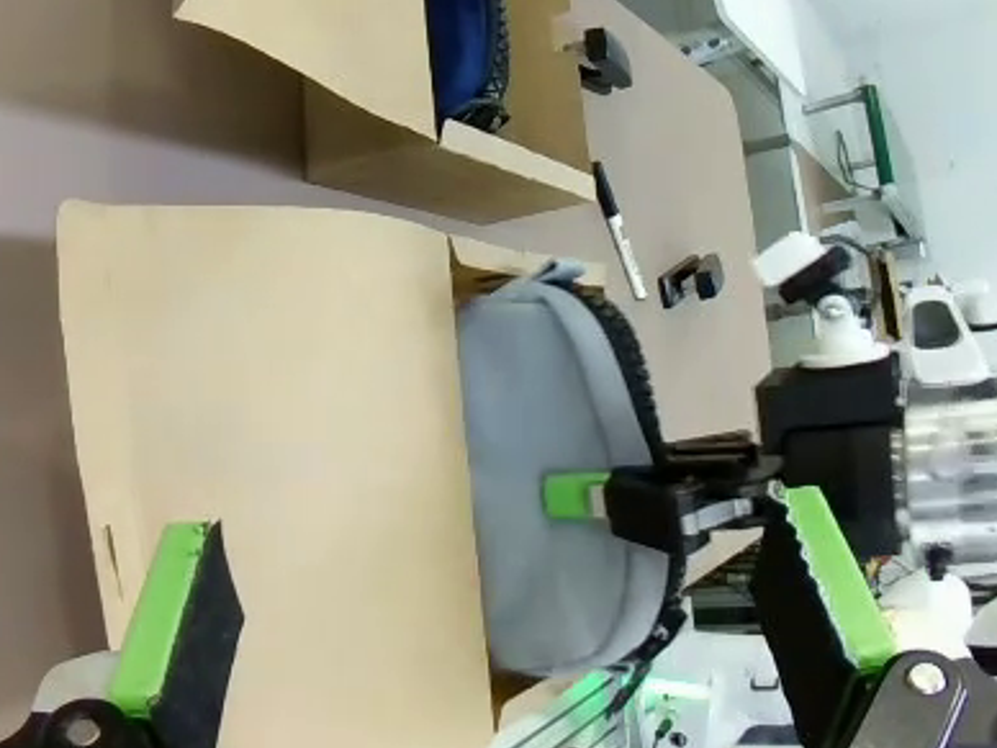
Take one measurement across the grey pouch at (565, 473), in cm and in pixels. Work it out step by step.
Actual size ≈ 20.1 cm
Edge pixels: (546, 271), (585, 668)
Size in the image = √((585 - 546)² + (668 - 271)²) = 399 px
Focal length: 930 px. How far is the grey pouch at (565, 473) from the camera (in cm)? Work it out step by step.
Distance = focal length · actual size / size in the image = 930 · 20.1 / 399 = 46.8 cm
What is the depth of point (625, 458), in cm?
44.3
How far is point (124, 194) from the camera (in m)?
0.393
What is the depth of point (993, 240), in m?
2.847
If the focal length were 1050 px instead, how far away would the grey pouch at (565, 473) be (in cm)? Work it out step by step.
Distance = focal length · actual size / size in the image = 1050 · 20.1 / 399 = 52.9 cm
